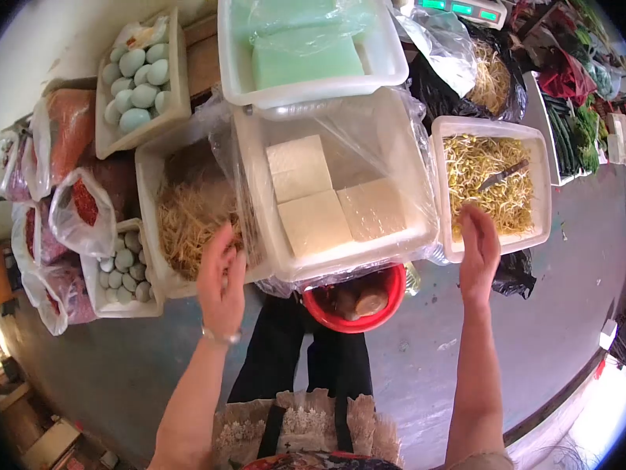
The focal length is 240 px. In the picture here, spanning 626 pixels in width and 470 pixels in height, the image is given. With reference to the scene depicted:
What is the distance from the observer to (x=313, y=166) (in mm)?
423

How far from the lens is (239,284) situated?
29.0 cm

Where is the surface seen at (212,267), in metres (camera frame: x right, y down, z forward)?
(-0.127, 0.041, 0.284)

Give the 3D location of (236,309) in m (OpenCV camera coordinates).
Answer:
(-0.097, 0.095, 0.286)

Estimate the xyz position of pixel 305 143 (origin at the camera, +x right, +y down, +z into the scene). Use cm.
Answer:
(-1.4, -17.1, 42.6)

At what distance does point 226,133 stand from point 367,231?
0.316 meters

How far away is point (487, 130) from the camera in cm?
42.0

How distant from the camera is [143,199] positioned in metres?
0.391

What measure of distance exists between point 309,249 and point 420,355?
965mm

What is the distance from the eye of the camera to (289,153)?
1.404 ft

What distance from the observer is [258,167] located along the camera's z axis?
38.6cm

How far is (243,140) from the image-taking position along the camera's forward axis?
0.374 meters

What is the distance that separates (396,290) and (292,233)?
32.5cm

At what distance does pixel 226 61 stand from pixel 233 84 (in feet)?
0.141

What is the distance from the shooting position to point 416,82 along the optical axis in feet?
1.331

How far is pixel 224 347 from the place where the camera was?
28.9cm
